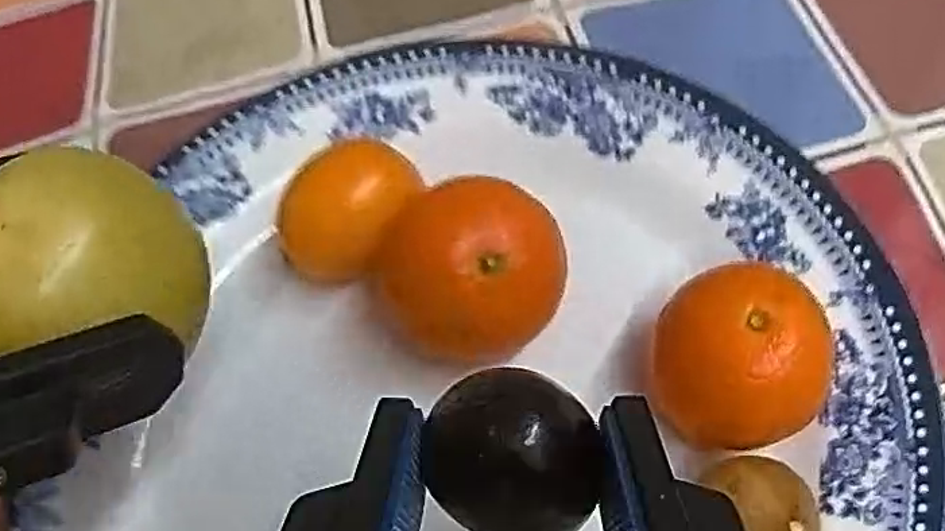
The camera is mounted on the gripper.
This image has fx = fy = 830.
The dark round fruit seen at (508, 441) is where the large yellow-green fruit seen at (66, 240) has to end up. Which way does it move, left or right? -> right
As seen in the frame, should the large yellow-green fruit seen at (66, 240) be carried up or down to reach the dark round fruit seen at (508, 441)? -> down
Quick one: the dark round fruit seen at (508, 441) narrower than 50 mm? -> yes
